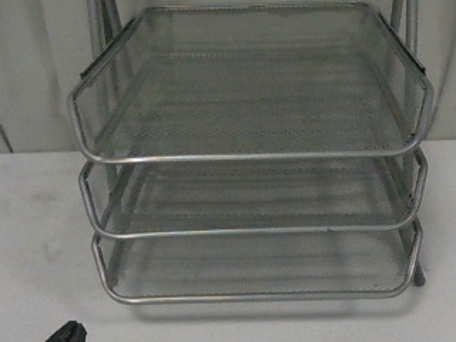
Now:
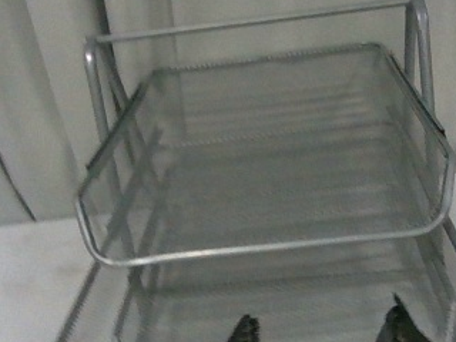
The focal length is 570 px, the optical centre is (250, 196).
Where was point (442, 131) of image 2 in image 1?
[422, 70]
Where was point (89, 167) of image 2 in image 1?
[83, 75]
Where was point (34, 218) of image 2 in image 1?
[12, 150]
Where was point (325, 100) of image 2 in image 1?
[311, 55]
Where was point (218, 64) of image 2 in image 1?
[211, 8]
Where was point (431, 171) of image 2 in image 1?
[408, 111]
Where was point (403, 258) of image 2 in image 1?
[373, 207]
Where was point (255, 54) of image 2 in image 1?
[248, 2]
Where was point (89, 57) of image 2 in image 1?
out of view
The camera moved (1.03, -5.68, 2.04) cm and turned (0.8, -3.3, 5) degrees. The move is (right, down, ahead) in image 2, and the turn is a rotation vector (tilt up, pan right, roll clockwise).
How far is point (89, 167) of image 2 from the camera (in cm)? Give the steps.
In image 1: (83, 75)
Lens distortion: small
With the camera's turn undone = (83, 75) rotated by (-0.8, 3.3, -5) degrees = (109, 98)
Parallax in y = 98 − 167 = -69 px
Pixels from centre = 98 − 196 = -98 px
Depth = (focal length × move down − pixels from centre × move ahead) / parallax = (570 × (-5.68) − (-98) × 2.04) / (-69) = (-3237.6 − (-199.92)) / (-69) = -3037.68 / (-69) = 44.0 cm
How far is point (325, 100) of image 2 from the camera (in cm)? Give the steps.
In image 1: (311, 55)
Lens distortion: small
With the camera's turn undone = (311, 55) rotated by (-0.8, 3.3, -5) degrees = (332, 56)
Parallax in y = 56 − 100 = -44 px
Pixels from centre = 56 − 196 = -140 px
Depth = (focal length × move down − pixels from centre × move ahead) / parallax = (570 × (-5.68) − (-140) × 2.04) / (-44) = (-3237.6 − (-285.6)) / (-44) = -2952 / (-44) = 67.1 cm
